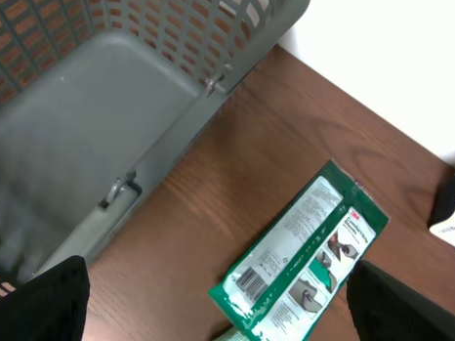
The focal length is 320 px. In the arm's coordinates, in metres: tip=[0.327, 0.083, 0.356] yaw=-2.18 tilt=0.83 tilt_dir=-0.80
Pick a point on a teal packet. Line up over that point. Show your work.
Teal packet: pixel (276, 290)
Going straight down, the gripper lands at: (163, 281)
Offset right in the picture: about 0.149 m
Offset up in the picture: about -0.009 m
Picture right, in the arm's axes = (cos(yaw), sin(yaw)) = (cos(-2.18), sin(-2.18)) = (-0.572, -0.820)
Picture up, in the arm's axes = (-sin(yaw), cos(yaw)) = (0.820, -0.572)
Move = offset right * picture right + offset up * picture up = 0.149 * (-0.572, -0.820) + (-0.009) * (0.820, -0.572) = (-0.093, -0.117) m
Target = tip + move = (0.327, 0.083) + (-0.093, -0.117) = (0.234, -0.034) m
Distance to move = sqrt((-0.093)^2 + (-0.117)^2) = 0.149 m
Lined up before moving (within 0.02 m)? 0.149 >= 0.02, so no
